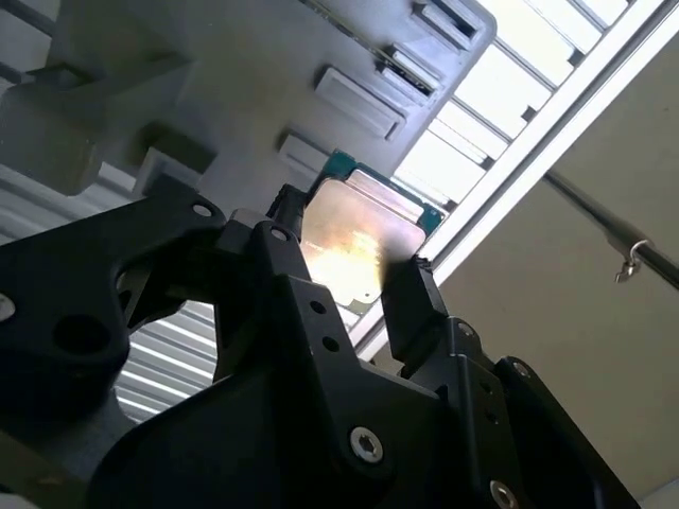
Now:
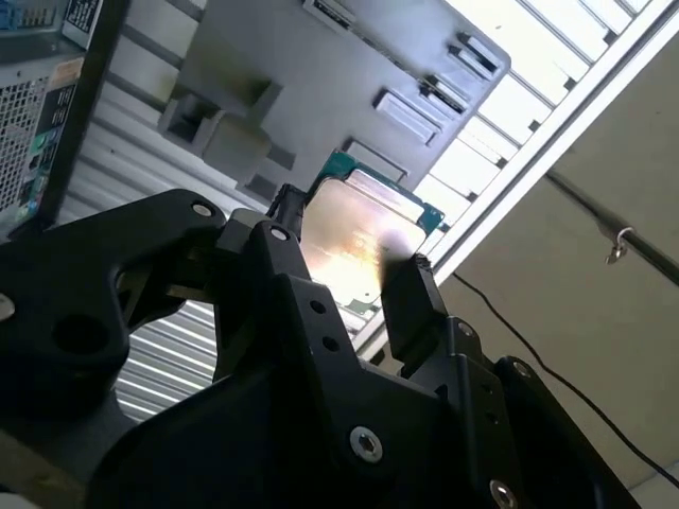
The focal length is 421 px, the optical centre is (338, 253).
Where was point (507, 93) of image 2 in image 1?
[493, 71]
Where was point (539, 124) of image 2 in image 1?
[535, 112]
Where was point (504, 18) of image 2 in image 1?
out of view
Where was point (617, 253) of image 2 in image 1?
[630, 270]
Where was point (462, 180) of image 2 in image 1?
[436, 185]
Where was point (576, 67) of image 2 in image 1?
[585, 35]
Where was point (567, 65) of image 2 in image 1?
[572, 31]
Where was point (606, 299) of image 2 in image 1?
[609, 307]
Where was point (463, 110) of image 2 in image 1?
[430, 91]
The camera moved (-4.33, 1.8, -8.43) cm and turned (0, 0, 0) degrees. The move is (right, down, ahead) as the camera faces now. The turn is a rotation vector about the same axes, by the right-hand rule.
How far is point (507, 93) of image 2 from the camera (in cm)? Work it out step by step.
In image 1: (493, 71)
Lens distortion: small
Without the rotation = (493, 71) rotated by (0, 0, 0) degrees = (493, 71)
Parallax in y = 71 - 93 = -22 px
Pixels from centre = 71 - 253 = -182 px
Depth = (focal length * move down - pixels from centre * move ahead) / parallax = (421 * 1.8 - (-182) * (-8.43)) / (-22) = (757.8 - 1534.26) / (-22) = -776.46 / (-22) = 35.3 cm
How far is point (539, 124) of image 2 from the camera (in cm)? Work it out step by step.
In image 1: (535, 112)
Lens distortion: small
Without the rotation = (535, 112) rotated by (0, 0, 0) degrees = (535, 112)
Parallax in y = 112 - 124 = -12 px
Pixels from centre = 112 - 253 = -141 px
Depth = (focal length * move down - pixels from centre * move ahead) / parallax = (421 * 1.8 - (-141) * (-8.43)) / (-12) = (757.8 - 1188.63) / (-12) = -430.83 / (-12) = 35.9 cm
